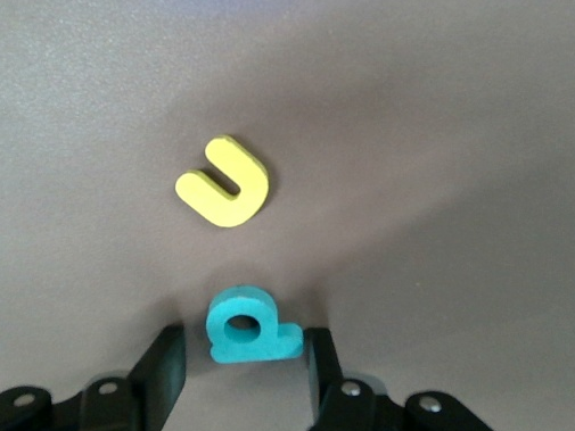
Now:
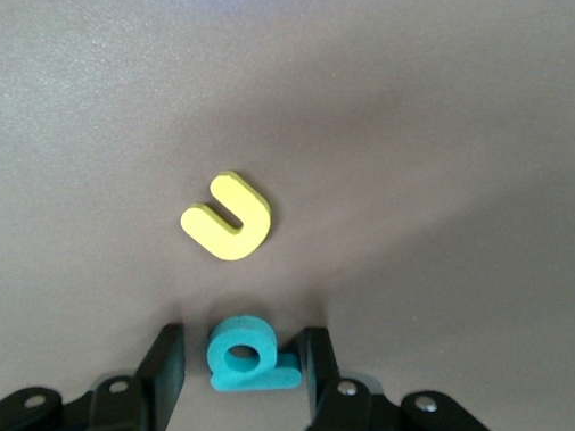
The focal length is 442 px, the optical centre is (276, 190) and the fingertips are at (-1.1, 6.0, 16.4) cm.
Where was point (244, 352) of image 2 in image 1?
[245, 322]
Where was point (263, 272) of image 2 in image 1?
[262, 240]
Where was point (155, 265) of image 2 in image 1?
[150, 236]
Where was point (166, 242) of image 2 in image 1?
[161, 212]
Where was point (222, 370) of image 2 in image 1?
[222, 341]
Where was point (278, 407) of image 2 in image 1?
[280, 379]
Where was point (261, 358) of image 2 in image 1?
[262, 329]
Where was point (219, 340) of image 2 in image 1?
[218, 310]
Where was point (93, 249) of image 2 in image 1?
[86, 220]
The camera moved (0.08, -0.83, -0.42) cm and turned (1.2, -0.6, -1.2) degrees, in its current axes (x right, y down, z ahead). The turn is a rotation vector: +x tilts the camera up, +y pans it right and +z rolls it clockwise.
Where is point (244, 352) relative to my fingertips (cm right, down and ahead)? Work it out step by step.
In image 1: (245, 322)
Lens distortion: small
With the camera's turn undone = (245, 322) rotated by (-1.2, 0.6, 1.2) degrees = (247, 331)
Disparity in y = 331 - 352 = -21 px
Pixels from centre = 331 - 190 = 141 px
Depth = (focal length * move down - pixels from centre * move ahead) / disparity = (442 * (-0.83) - 141 * (-0.42)) / (-21) = (-366.86 - (-59.22)) / (-21) = -307.64 / (-21) = 14.6 cm
Right of the camera = (x - centre x) * depth / focal length = (244 - 276) * 14.6 / 442 = -1.1 cm
Down from the camera = (y - centre y) * depth / focal length = (352 - 190) * 14.6 / 442 = 5.4 cm
Offset = (right, down, depth) - fingertips = (-1.1, 5.4, 14.6) - (-1.1, 6.0, 16.4) = (0.0, -0.6, -1.8) cm
Between the fingers? yes
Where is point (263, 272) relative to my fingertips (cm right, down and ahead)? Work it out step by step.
In image 1: (262, 240)
Lens distortion: small
With the camera's turn undone = (262, 240) rotated by (-1.2, 0.6, 1.2) degrees = (265, 249)
Disparity in y = 249 - 272 = -23 px
Pixels from centre = 249 - 190 = 59 px
Depth = (focal length * move down - pixels from centre * move ahead) / disparity = (442 * (-0.83) - 59 * (-0.42)) / (-23) = (-366.86 - (-24.78)) / (-23) = -342.08 / (-23) = 14.9 cm
Right of the camera = (x - centre x) * depth / focal length = (263 - 276) * 14.9 / 442 = -0.4 cm
Down from the camera = (y - centre y) * depth / focal length = (272 - 190) * 14.9 / 442 = 2.8 cm
Offset = (right, down, depth) - fingertips = (-0.4, 2.8, 14.9) - (-1.1, 6.0, 16.4) = (0.7, -3.2, -1.5) cm
Between the fingers? no
